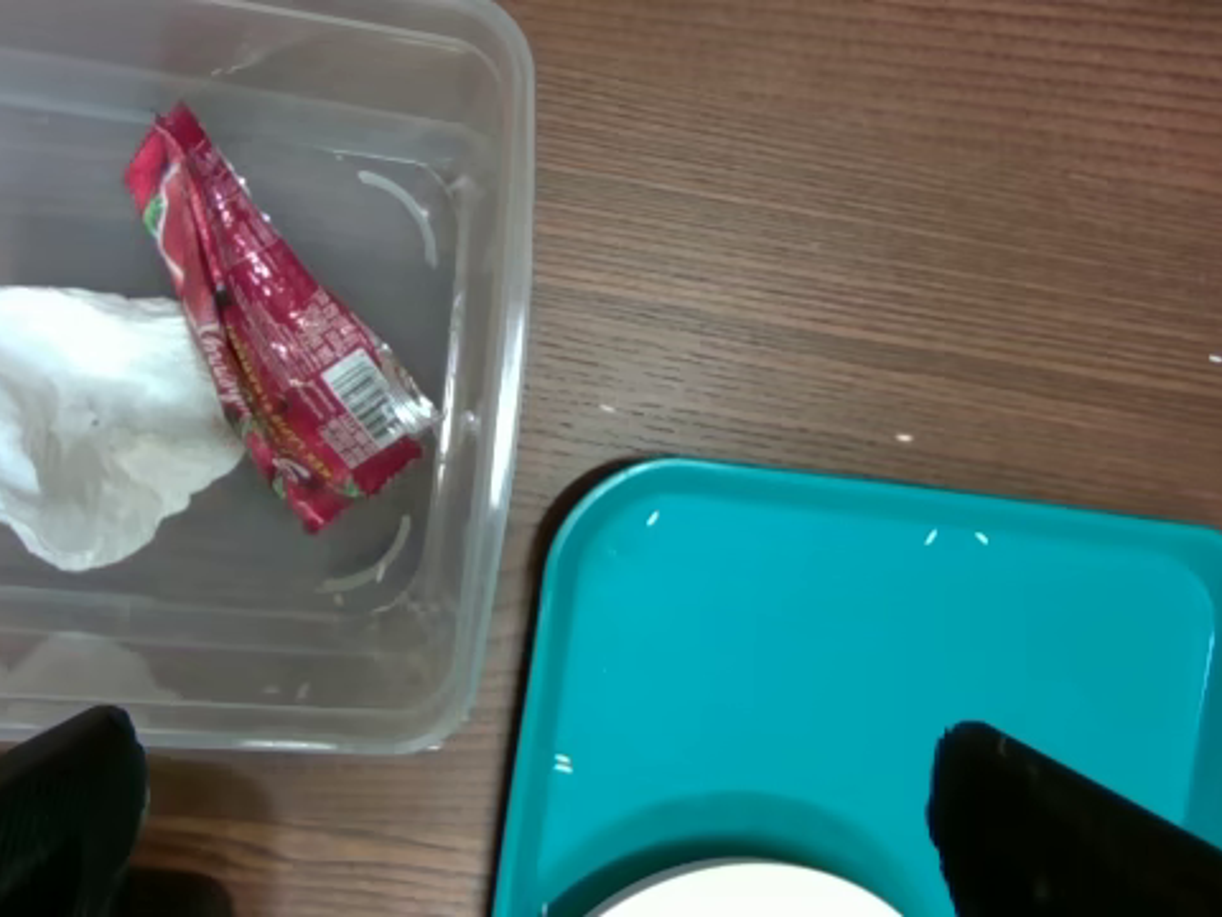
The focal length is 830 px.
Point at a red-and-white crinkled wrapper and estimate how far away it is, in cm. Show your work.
Location: (329, 411)
Edges: (129, 168), (384, 482)
Span in pixels = √((384 - 129)² + (482 - 168)²) = 405 px
Physical span ≈ 13.2 cm
Distance = focal length × physical span / span in pixels = 830 × 13.2 / 405 = 27.1 cm
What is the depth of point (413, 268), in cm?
29.6
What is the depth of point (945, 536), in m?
0.326
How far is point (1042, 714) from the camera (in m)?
0.336
